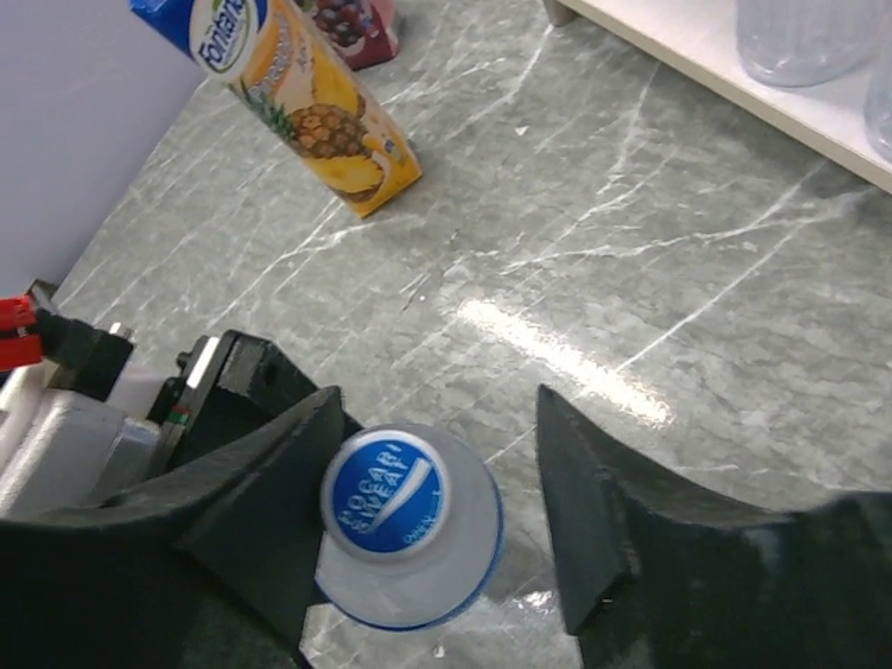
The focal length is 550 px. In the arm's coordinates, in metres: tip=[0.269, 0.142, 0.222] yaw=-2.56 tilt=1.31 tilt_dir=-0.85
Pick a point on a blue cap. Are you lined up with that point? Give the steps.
Blue cap: pixel (385, 488)
Going straight down, the gripper lands at: (611, 490)
Error right in the picture ≈ 0.000 m
Error up in the picture ≈ -0.025 m
Picture right, in the arm's axes = (cos(yaw), sin(yaw)) = (cos(-2.56), sin(-2.56)) = (-0.836, -0.549)
Picture up, in the arm's axes = (-sin(yaw), cos(yaw)) = (0.549, -0.836)
Move = error right × picture right + error up × picture up = 0.000 × (-0.836, -0.549) + (-0.025) × (0.549, -0.836) = (-0.014, 0.021) m
New position = tip + move = (0.269, 0.142) + (-0.014, 0.021) = (0.255, 0.163) m
Distance to move = √((-0.014)² + 0.021²) = 0.025 m
Lined up (within 0.02 m)? 0.025 ≥ 0.02, so no
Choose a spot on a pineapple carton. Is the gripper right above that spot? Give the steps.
Pineapple carton: pixel (258, 48)
Going straight down, the gripper lands at: (611, 490)
Error right in the picture ≈ -0.153 m
Error up in the picture ≈ 0.256 m
Picture right, in the arm's axes = (cos(yaw), sin(yaw)) = (cos(-2.56), sin(-2.56)) = (-0.836, -0.549)
Picture up, in the arm's axes = (-sin(yaw), cos(yaw)) = (0.549, -0.836)
Move = error right × picture right + error up × picture up = -0.153 × (-0.836, -0.549) + 0.256 × (0.549, -0.836) = (0.268, -0.130) m
New position = tip + move = (0.269, 0.142) + (0.268, -0.130) = (0.537, 0.012) m
Distance to move = √(0.268² + (-0.130)²) = 0.298 m
Lined up (within 0.02 m)? 0.298 ≥ 0.02, so no
